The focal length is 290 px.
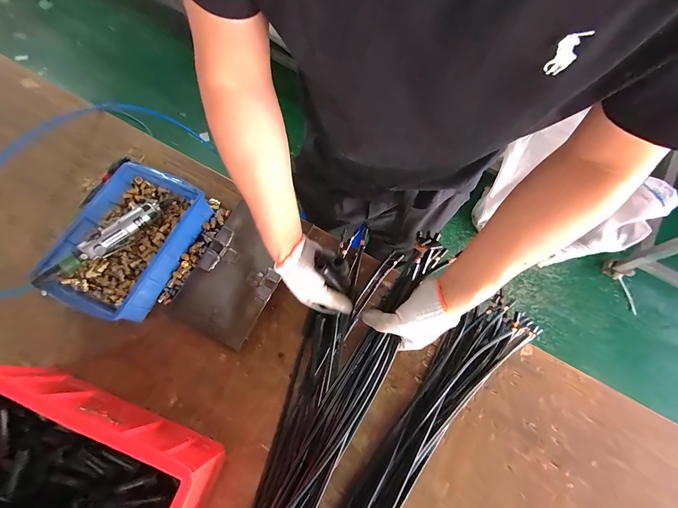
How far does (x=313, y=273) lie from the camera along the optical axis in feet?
1.486

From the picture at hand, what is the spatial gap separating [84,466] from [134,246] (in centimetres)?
37.7

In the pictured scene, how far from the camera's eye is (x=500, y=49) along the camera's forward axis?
215 millimetres

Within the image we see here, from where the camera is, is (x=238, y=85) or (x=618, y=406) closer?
(x=238, y=85)

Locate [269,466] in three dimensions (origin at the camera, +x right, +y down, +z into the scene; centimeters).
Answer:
(-11.6, 35.7, 49.3)

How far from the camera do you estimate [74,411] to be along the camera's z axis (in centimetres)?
44.5

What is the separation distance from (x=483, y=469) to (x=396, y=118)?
1.869 ft

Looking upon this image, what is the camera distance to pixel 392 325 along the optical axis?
41.4 cm

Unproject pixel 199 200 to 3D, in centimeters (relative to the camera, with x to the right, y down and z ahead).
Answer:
(-28.5, -10.9, 60.0)

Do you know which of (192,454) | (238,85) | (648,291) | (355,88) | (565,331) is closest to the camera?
(355,88)

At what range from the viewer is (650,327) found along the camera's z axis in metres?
1.431

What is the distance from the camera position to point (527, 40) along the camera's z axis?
20.6 cm

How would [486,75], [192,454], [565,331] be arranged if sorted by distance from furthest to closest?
[565,331] > [192,454] > [486,75]

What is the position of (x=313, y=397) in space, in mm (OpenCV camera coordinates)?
(-46, 257, 527)

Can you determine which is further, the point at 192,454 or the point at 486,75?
the point at 192,454

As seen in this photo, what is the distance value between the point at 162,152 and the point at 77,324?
1.483ft

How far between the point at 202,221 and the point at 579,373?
80.4cm

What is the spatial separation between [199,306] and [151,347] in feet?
0.367

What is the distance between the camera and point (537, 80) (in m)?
0.229

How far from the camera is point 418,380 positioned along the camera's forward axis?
539 mm

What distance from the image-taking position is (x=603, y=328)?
132.4 cm

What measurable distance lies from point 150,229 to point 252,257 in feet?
0.718

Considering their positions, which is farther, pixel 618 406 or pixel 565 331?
pixel 565 331
